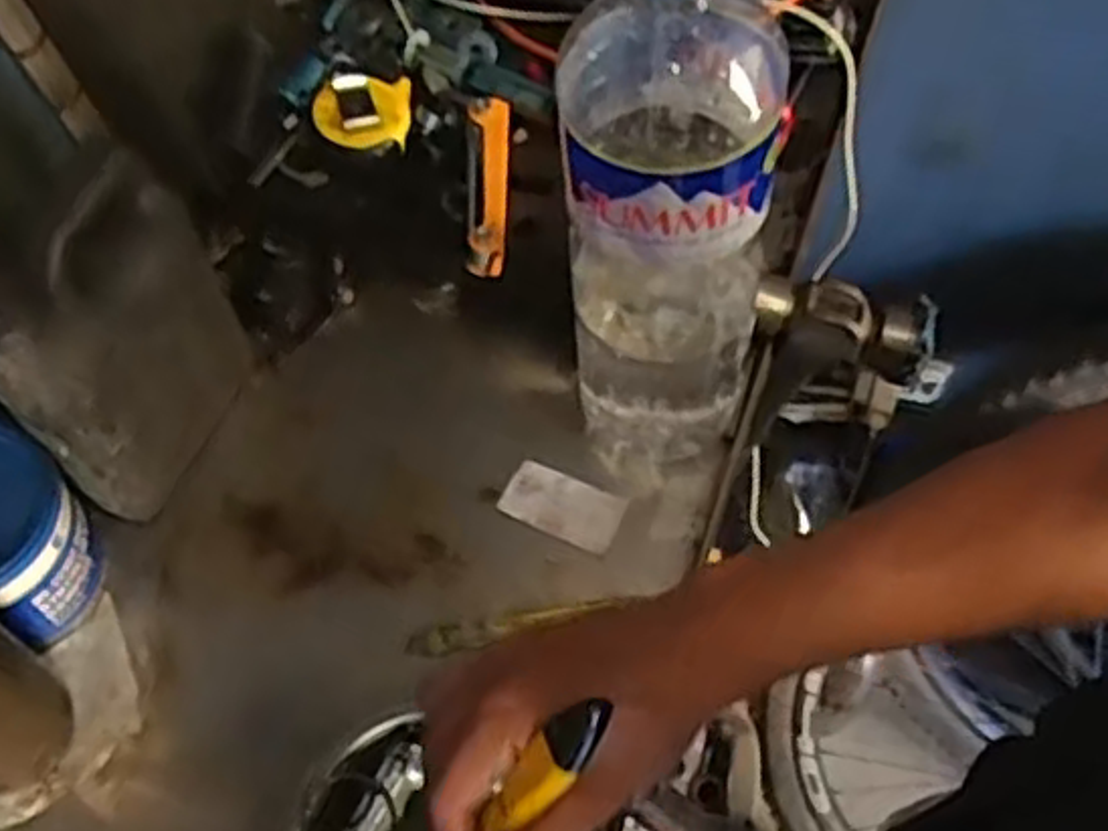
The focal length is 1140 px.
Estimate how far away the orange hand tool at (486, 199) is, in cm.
65.3
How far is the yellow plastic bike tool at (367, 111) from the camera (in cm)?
68.0
